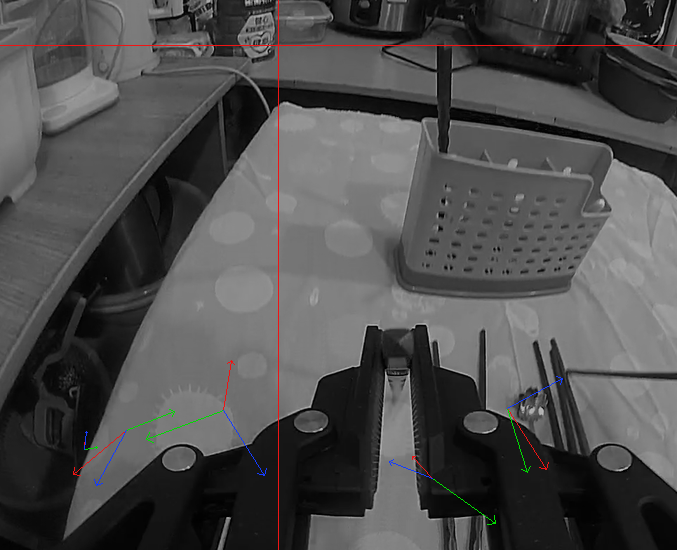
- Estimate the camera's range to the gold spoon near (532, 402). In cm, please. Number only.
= 30.6
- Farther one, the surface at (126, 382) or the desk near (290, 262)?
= desk near (290, 262)
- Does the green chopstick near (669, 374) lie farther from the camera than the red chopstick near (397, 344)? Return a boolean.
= True
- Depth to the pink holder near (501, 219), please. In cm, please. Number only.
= 32.7
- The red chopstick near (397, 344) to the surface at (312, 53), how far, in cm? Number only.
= 83.0
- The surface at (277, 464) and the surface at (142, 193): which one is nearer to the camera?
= surface at (277, 464)
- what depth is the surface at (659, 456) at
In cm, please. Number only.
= 26.9
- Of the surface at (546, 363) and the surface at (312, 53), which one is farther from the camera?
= surface at (312, 53)
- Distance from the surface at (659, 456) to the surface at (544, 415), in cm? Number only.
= 11.8
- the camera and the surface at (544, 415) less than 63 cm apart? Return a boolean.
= True
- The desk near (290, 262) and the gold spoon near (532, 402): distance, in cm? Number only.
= 24.9
